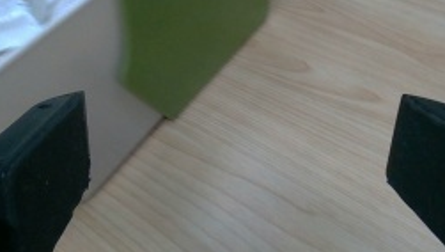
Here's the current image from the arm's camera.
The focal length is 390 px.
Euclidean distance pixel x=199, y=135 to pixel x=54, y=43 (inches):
4.8
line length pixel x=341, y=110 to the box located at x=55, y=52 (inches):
7.1
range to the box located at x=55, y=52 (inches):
5.3
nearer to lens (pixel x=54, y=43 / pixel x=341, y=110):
pixel x=54, y=43
